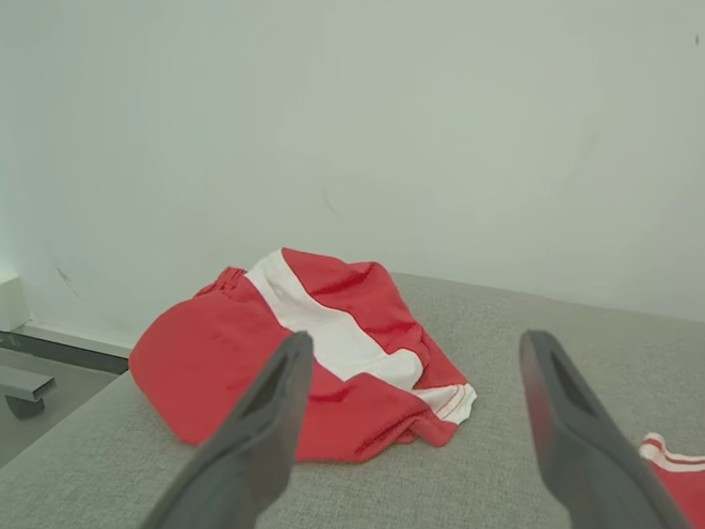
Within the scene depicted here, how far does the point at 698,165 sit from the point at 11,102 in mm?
917

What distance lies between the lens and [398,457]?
271mm

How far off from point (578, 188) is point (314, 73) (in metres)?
0.343

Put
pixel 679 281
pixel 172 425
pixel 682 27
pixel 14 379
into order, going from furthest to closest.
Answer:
1. pixel 14 379
2. pixel 679 281
3. pixel 682 27
4. pixel 172 425

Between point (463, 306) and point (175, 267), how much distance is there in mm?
514

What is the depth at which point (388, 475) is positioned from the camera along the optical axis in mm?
259

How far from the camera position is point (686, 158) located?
0.545m

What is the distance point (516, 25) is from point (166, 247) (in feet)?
1.837

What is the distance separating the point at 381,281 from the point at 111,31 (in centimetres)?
58.1

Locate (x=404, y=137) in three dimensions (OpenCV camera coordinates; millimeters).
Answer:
(65, -152, 643)

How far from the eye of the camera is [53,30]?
75.5cm

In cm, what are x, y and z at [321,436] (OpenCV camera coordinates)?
(-1.7, 9.4, 27.4)

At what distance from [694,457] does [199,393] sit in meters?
0.288

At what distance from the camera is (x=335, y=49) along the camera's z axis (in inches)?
25.18

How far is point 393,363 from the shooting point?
0.303 metres

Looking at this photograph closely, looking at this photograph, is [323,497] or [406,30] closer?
[323,497]

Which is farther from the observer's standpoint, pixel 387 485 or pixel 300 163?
pixel 300 163

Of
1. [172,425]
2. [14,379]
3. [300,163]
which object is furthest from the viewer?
[14,379]

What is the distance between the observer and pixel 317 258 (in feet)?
1.193

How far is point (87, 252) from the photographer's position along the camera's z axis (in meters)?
0.859

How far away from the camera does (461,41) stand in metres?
0.592

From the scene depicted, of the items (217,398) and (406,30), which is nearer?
(217,398)

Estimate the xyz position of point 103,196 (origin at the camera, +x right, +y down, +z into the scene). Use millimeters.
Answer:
(-362, -96, 813)
